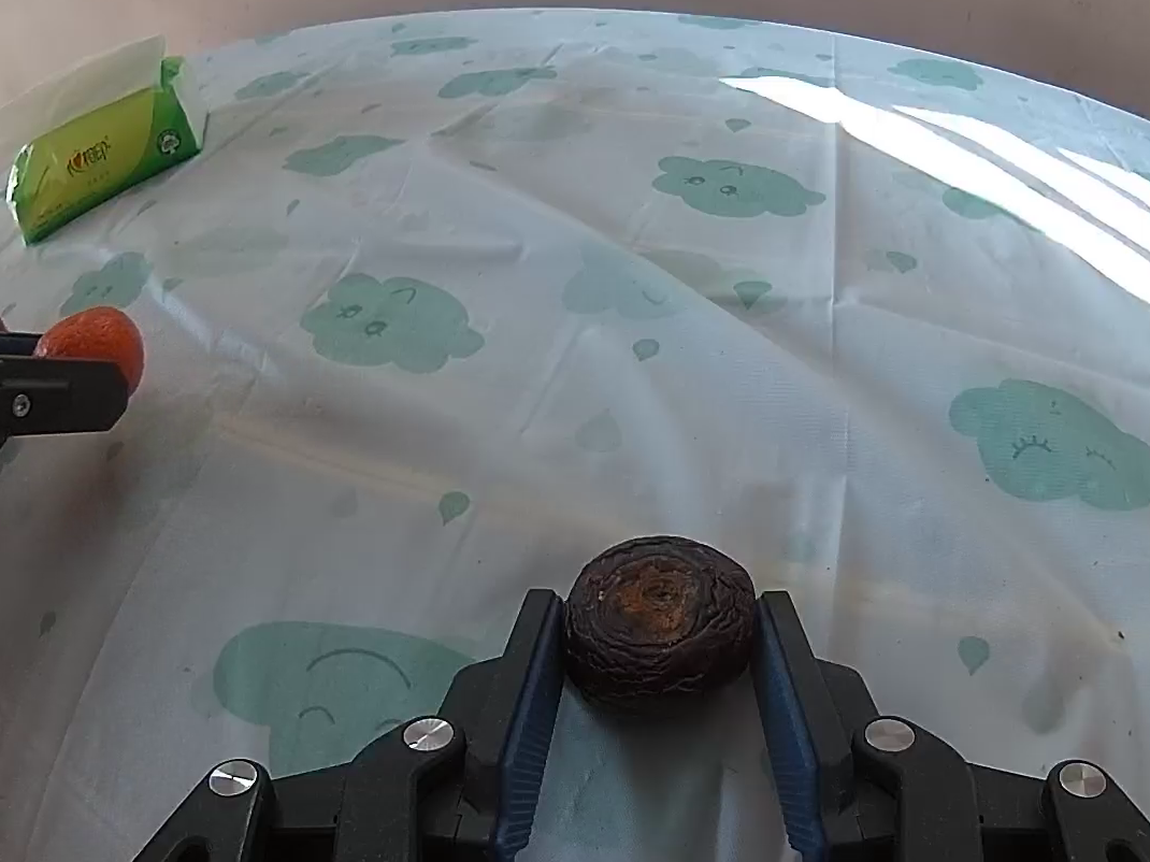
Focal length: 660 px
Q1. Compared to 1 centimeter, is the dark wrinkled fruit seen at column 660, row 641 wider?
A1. yes

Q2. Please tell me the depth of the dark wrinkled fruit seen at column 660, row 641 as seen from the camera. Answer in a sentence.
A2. The distance from the camera to the dark wrinkled fruit seen at column 660, row 641 is 105 millimeters.

